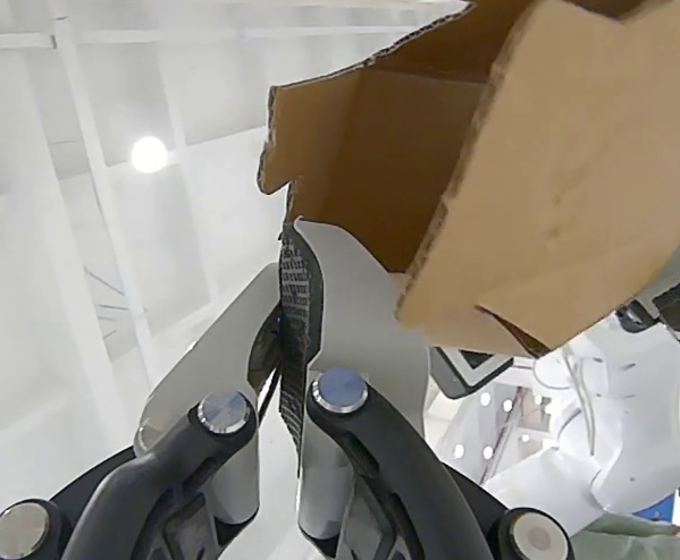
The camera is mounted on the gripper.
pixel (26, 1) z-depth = 3.202 metres
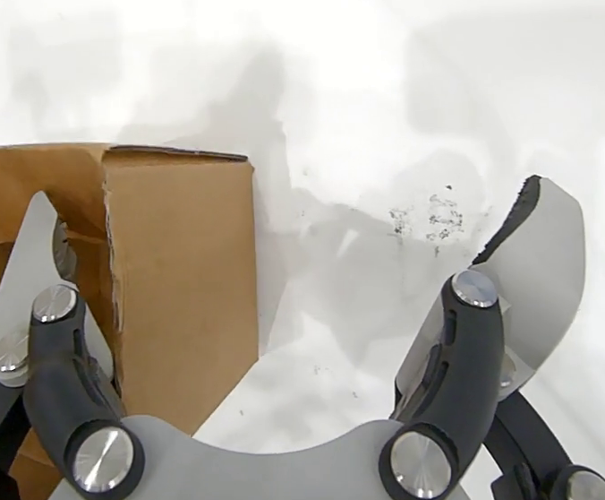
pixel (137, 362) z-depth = 0.109 metres
